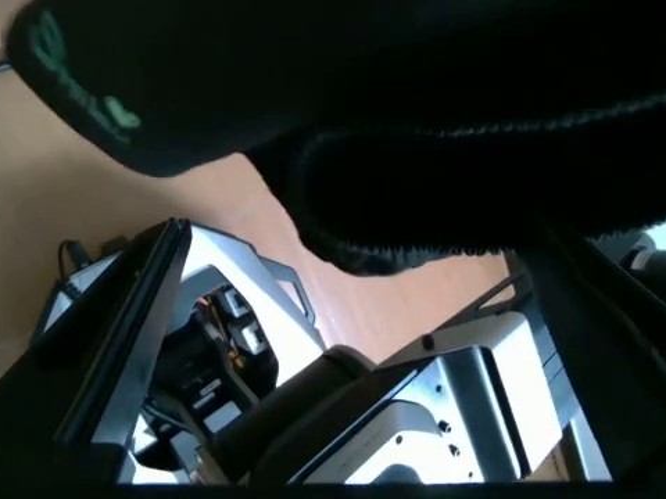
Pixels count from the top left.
What's the distance from my viewpoint to the spot at (x=450, y=275)? No need to be exact. Don't use digits.

one thousand six hundred twenty-three millimetres

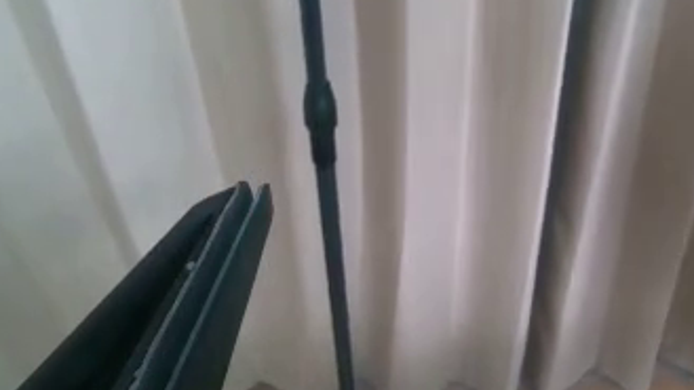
What's the distance from my viewpoint to the spot at (x=661, y=117)? No need to be exact. Don't use digits.

nine hundred seventy millimetres

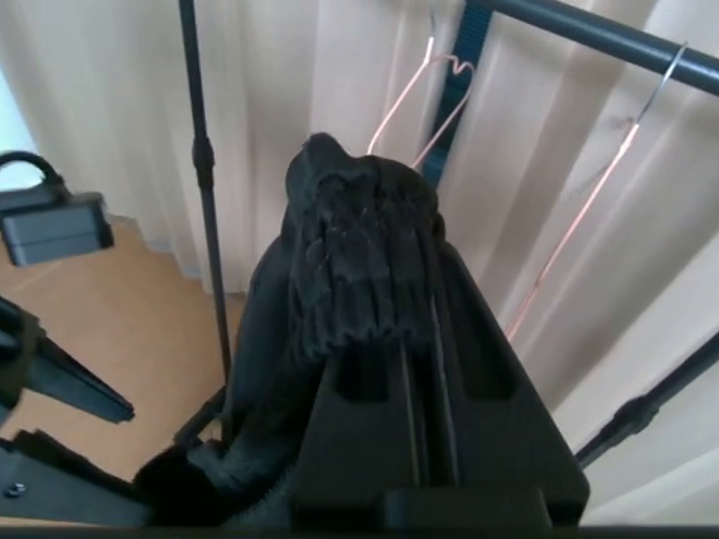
What's the distance from my viewpoint to the spot at (x=198, y=345)? No need to be exact. Don't use digits.

one thousand four hundred ninety-one millimetres

